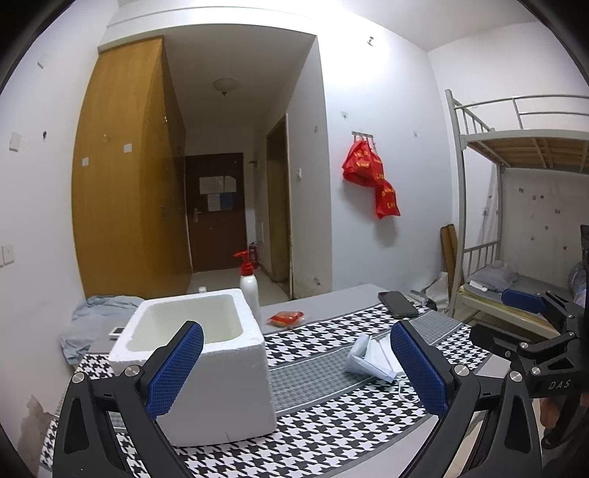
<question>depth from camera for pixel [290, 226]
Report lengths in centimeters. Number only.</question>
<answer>231.5</answer>
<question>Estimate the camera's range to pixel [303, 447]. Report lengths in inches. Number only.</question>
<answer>8.5</answer>
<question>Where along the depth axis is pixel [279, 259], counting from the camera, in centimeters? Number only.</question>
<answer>308.1</answer>
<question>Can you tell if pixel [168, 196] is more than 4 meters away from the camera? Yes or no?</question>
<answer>no</answer>
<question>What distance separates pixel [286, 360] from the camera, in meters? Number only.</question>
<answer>0.416</answer>
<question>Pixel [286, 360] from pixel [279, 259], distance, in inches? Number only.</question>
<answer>105.4</answer>
